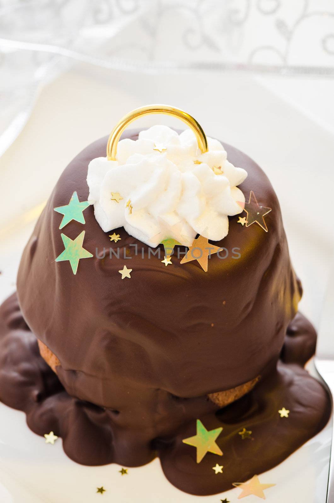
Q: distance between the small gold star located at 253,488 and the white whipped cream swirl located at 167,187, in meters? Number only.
0.072
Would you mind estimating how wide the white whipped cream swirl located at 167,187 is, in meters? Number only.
0.033
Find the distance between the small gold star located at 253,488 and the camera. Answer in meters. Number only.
0.199
